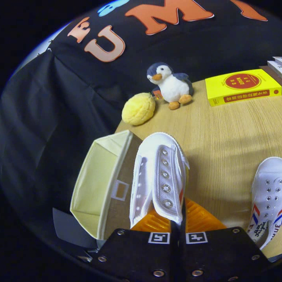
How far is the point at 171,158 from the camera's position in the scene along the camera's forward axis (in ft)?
0.448

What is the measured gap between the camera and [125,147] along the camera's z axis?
0.773ft

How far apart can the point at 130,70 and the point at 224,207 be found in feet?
2.927

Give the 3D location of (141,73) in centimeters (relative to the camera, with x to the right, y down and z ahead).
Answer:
(-3.0, -48.1, 71.2)

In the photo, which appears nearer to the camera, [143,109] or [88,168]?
[88,168]

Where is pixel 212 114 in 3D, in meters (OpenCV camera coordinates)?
(0.214, -0.097, 0.341)

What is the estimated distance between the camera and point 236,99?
0.298 meters

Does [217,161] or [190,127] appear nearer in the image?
[217,161]

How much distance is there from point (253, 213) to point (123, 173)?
227mm

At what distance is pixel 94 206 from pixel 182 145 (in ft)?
1.127

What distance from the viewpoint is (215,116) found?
0.329 m

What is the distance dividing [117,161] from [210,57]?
636mm

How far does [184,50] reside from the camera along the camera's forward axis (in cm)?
44.8

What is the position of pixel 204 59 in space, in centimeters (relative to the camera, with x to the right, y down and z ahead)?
(26.2, -46.6, 44.4)

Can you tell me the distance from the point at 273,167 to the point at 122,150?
270mm

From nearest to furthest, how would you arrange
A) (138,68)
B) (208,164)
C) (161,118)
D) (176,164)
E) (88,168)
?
(176,164) < (208,164) < (88,168) < (161,118) < (138,68)

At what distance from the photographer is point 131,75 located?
75.5 cm

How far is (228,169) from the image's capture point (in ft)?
0.730

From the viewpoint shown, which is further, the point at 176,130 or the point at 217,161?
the point at 176,130

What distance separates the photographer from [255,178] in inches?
5.63

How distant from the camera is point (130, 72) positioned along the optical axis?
0.731m

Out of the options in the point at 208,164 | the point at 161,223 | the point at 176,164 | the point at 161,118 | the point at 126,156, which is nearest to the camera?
the point at 161,223

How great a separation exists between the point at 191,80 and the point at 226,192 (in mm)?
651
